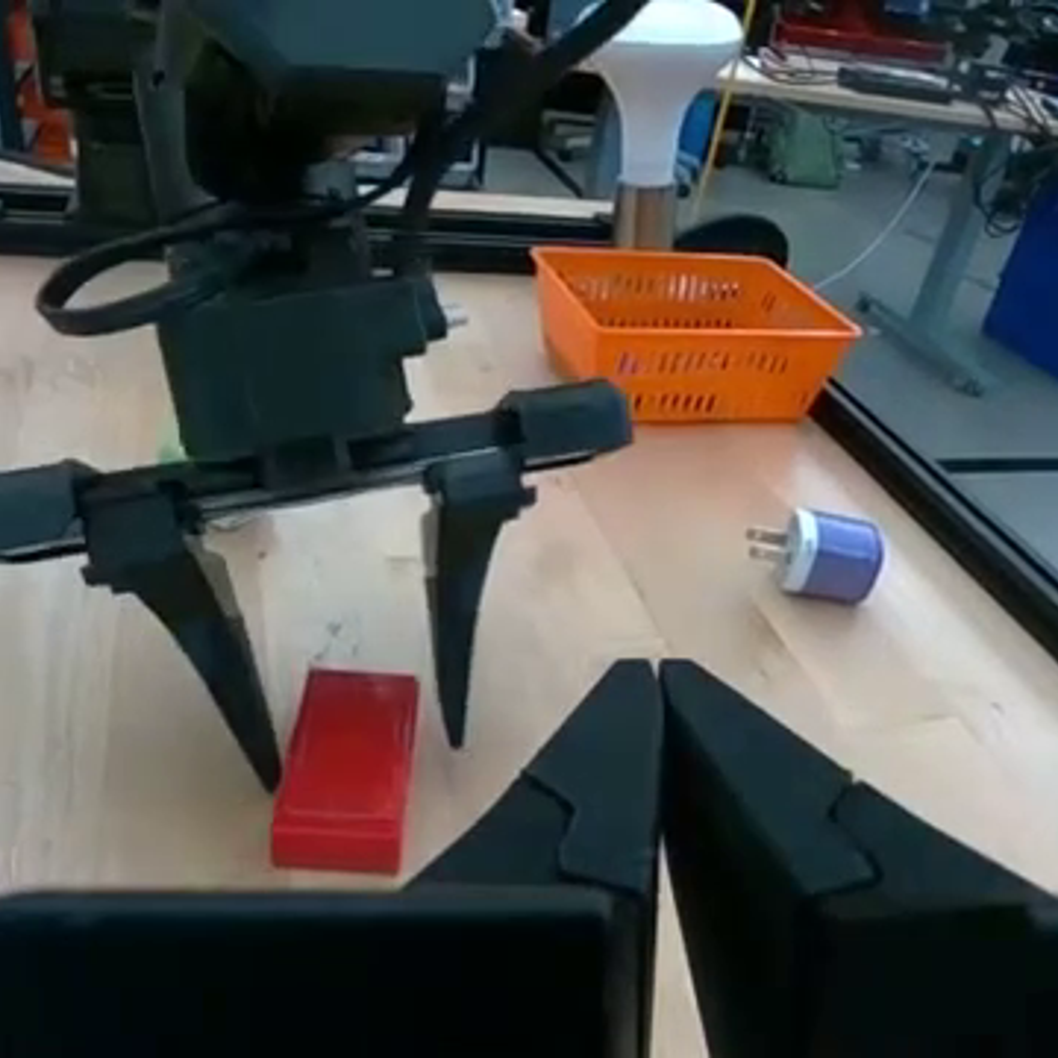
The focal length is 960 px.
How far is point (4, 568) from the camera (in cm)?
33.0
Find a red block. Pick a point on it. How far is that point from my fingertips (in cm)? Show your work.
Where the fingertips would meet: at (654, 695), depth: about 10.9 cm
Red block: at (336, 833), depth: about 24.8 cm
Forward = object depth - fingertip depth = 24.8 - 10.9 = 13.9 cm
Right of the fingertips: about -6.9 cm
Down from the fingertips: about 6.0 cm
Total distance = sqrt(forward^2 + right^2 + down^2) = sqrt(13.9^2 + (-6.9)^2 + 6.0^2) = 16.6 cm
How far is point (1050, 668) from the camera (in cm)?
37.4
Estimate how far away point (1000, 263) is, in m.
3.359
